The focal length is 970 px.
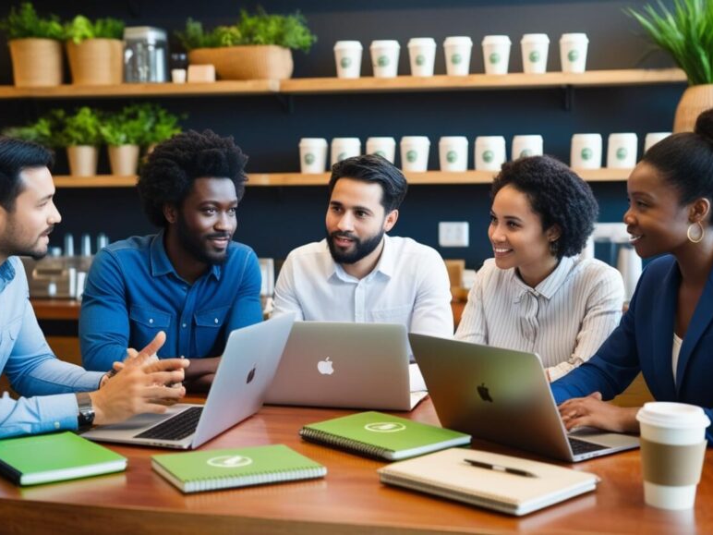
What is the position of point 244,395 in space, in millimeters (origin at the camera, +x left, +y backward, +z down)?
(203, -1749, 232)

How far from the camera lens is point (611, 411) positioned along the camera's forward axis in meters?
1.69

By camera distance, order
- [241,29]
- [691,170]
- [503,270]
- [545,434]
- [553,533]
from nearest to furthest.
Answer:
1. [553,533]
2. [545,434]
3. [691,170]
4. [503,270]
5. [241,29]

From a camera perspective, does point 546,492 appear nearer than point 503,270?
Yes

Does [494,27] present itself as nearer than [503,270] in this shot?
No

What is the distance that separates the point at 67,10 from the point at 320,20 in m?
1.12

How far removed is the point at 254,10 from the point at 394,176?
184 cm

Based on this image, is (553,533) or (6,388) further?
(6,388)

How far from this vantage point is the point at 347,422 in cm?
172

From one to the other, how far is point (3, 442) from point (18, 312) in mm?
552

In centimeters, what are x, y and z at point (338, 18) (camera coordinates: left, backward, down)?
(8, -406, -104)

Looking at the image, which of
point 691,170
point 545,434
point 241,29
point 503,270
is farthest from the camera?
point 241,29

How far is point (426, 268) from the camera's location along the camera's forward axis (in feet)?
8.35

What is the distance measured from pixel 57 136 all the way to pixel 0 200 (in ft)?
7.13

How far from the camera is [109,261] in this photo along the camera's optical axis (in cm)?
237

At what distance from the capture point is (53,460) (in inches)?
57.2

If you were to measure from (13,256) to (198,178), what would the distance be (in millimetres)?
527

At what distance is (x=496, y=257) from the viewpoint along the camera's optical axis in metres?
2.38

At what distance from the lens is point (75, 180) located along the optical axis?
395 centimetres

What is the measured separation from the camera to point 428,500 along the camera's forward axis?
134cm

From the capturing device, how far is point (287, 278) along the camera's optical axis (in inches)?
103

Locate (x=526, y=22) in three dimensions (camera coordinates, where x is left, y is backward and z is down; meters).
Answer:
(-0.69, -3.95, -0.99)

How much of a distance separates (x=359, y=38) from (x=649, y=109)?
3.97ft
